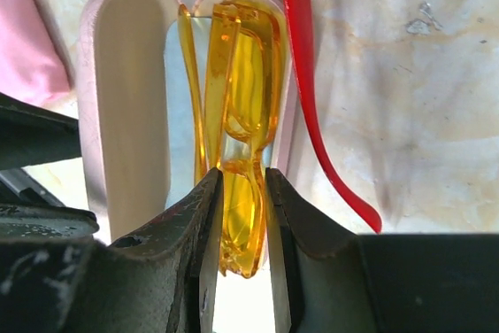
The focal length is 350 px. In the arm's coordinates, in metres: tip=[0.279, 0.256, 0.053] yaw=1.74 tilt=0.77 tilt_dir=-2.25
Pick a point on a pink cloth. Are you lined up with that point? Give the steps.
Pink cloth: pixel (16, 61)
Spot straight below the gripper: (274, 155)
Gap right in the image ≈ -0.223 m
Gap up in the image ≈ 0.029 m
Image right, in the arm's axes = (cos(yaw), sin(yaw)) = (cos(1.74), sin(1.74)) = (-0.168, 0.986)
Image up, in the arm's axes = (-sin(yaw), cos(yaw)) = (-0.986, -0.168)
Move = gap right * image right + gap up * image up = -0.223 * (-0.168, 0.986) + 0.029 * (-0.986, -0.168) = (0.009, -0.225) m
Target = tip + move = (0.279, 0.256) + (0.009, -0.225) = (0.288, 0.031) m
Distance to move = sqrt(0.009^2 + (-0.225)^2) = 0.225 m
Lined up (within 0.02 m)? 0.225 >= 0.02, so no
